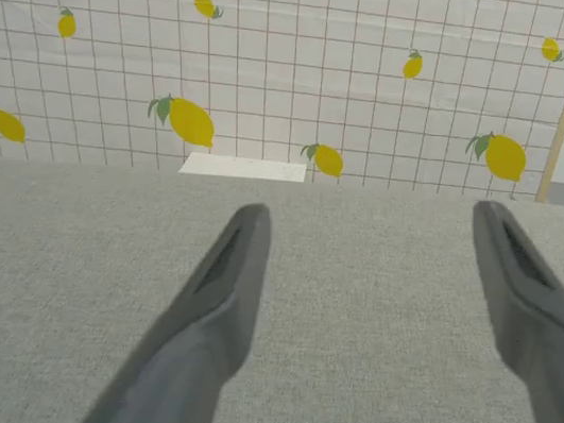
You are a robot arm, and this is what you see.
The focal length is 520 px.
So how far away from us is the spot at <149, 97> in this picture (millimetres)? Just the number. 983
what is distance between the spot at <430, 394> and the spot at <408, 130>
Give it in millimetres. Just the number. 741
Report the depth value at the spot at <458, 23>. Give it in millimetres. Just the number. 842
